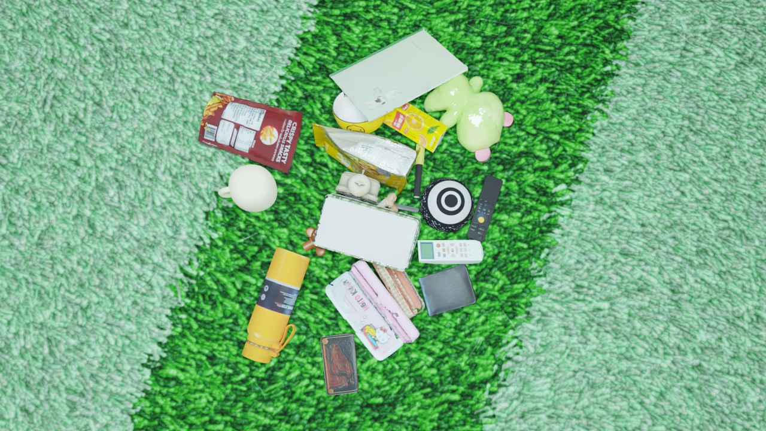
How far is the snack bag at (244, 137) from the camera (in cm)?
120.1
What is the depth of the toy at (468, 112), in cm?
121.3
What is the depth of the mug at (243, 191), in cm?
116.3
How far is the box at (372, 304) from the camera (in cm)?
115.9
